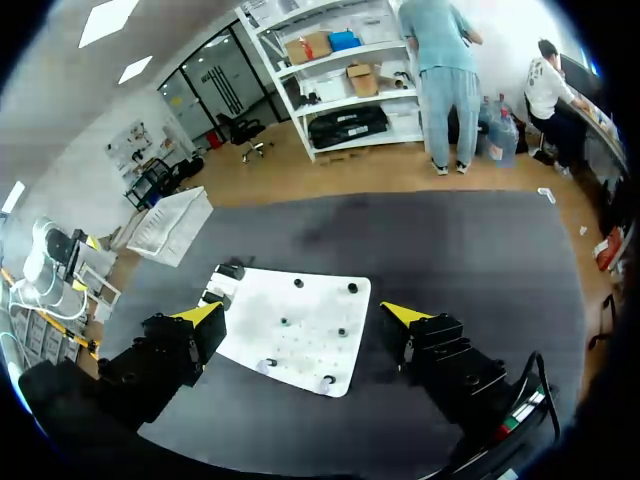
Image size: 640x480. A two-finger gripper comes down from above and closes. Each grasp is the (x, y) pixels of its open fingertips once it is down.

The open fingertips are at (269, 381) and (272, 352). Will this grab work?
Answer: Yes

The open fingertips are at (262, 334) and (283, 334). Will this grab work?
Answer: No

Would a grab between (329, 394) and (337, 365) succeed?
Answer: Yes

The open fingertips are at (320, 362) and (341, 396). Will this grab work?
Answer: Yes

